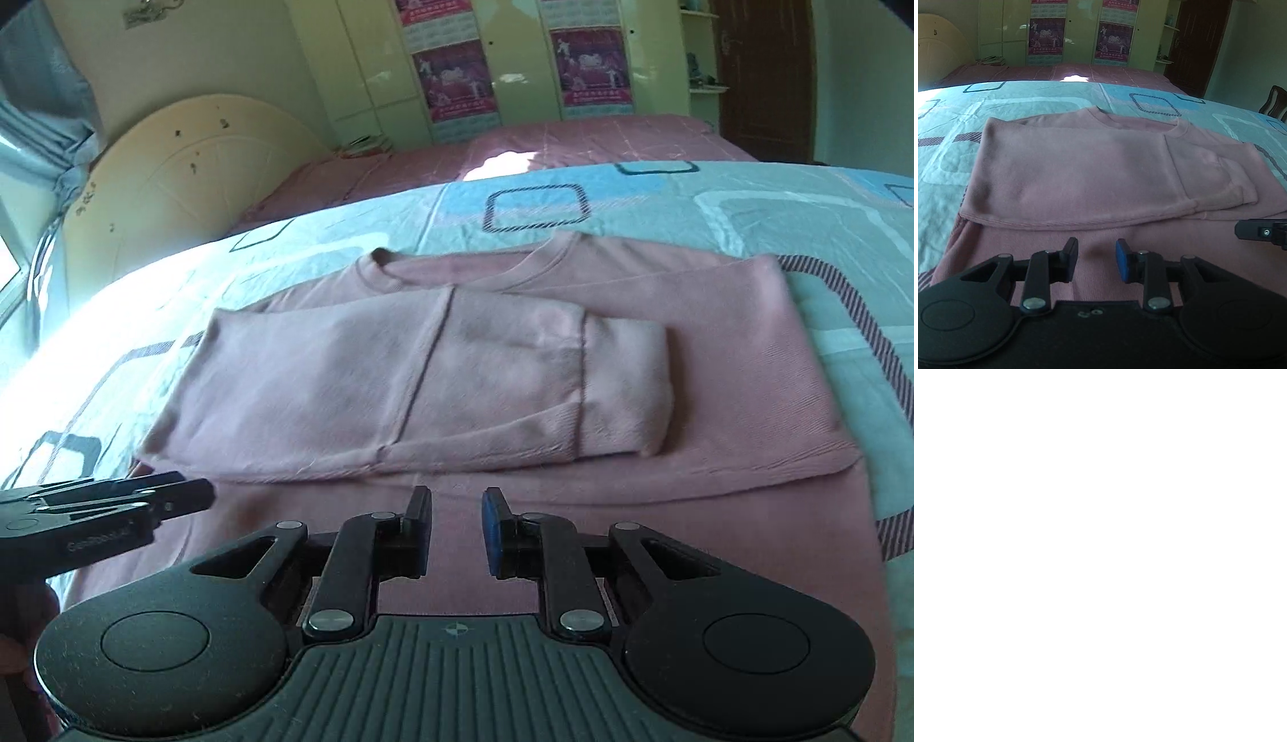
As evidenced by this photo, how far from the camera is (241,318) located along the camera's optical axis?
0.38 m

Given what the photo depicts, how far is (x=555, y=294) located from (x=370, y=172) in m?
1.71

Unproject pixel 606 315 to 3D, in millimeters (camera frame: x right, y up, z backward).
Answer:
(98, 51, -259)

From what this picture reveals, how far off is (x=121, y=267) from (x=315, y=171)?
1099mm

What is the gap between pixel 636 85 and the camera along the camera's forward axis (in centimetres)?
168.3

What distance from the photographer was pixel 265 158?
1.59 meters

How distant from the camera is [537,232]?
363 millimetres

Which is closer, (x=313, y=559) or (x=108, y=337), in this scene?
(x=313, y=559)

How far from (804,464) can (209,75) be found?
2132mm

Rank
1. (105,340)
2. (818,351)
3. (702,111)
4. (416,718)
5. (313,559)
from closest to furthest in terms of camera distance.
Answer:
(416,718)
(313,559)
(818,351)
(105,340)
(702,111)

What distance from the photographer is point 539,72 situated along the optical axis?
5.761ft

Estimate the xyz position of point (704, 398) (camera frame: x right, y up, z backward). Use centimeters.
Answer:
(13.0, -0.3, -19.6)

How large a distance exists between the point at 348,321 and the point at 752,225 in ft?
1.19

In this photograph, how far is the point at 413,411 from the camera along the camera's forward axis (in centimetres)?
23.9

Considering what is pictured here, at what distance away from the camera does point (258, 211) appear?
1.50m

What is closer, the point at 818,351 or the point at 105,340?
the point at 818,351

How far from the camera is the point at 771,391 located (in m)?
0.18

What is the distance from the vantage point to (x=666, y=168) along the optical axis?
1.356 feet

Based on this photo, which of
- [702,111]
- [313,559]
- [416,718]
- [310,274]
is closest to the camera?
[416,718]

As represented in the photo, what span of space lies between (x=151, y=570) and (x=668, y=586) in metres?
0.28

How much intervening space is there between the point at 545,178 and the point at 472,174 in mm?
820

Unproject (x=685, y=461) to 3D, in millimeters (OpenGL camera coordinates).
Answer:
(107, -32, -176)

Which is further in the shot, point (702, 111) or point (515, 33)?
point (702, 111)
